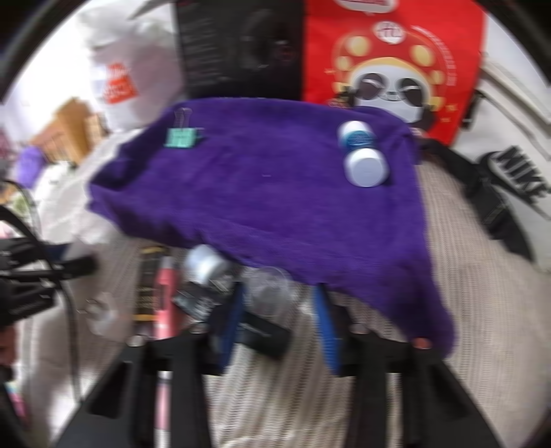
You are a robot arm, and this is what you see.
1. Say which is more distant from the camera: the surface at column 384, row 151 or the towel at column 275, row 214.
surface at column 384, row 151
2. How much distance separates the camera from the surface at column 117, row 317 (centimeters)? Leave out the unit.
10.1
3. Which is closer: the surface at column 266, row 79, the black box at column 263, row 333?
black box at column 263, row 333
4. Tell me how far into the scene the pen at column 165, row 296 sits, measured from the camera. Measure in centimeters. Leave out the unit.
12.1
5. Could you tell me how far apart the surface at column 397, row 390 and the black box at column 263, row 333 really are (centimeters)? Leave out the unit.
9.9
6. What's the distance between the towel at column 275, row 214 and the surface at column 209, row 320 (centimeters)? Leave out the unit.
10.6
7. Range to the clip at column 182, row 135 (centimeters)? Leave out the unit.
22.9
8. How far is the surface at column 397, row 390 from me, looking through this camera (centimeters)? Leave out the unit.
9.3
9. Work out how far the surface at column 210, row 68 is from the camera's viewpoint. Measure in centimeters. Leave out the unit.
24.6
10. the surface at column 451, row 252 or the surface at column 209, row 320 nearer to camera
surface at column 209, row 320
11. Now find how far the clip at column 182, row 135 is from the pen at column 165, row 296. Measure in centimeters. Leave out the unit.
20.4
